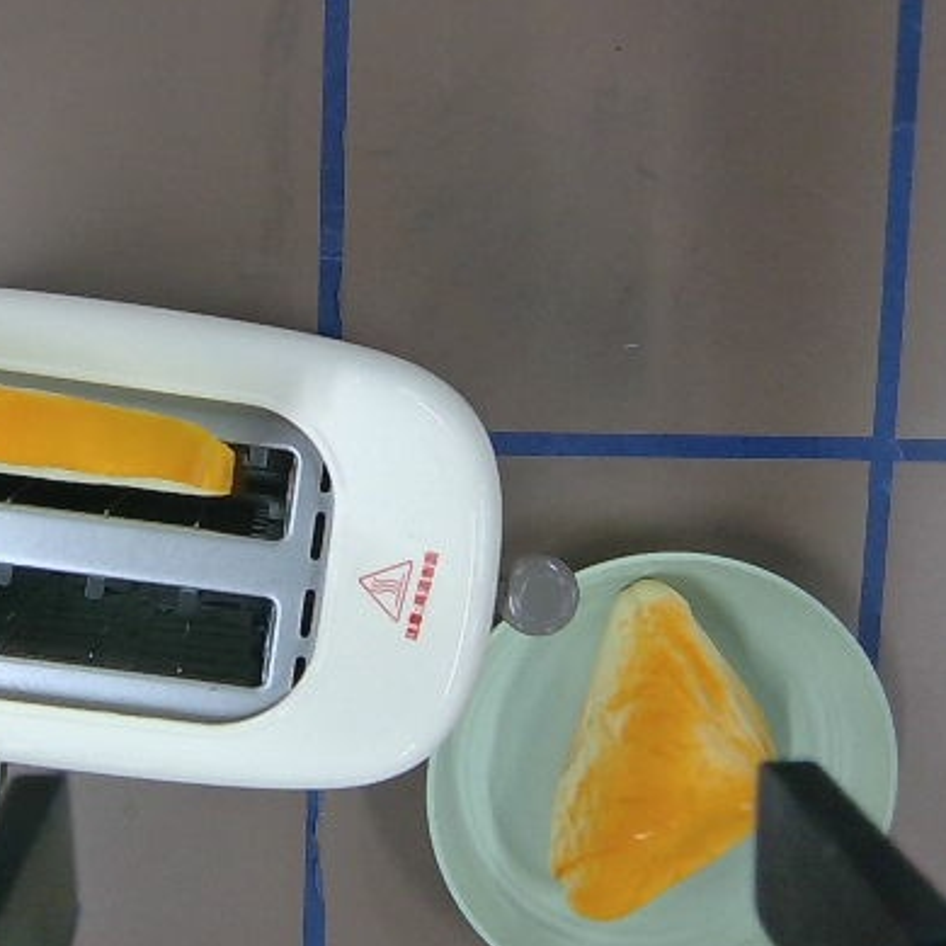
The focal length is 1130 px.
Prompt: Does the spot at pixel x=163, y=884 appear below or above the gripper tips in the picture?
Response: below

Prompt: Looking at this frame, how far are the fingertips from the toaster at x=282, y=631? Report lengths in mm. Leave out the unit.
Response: 160

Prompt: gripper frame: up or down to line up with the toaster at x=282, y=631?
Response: down

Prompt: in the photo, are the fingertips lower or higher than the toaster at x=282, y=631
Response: lower

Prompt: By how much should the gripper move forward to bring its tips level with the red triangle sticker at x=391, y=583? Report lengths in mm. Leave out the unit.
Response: 152

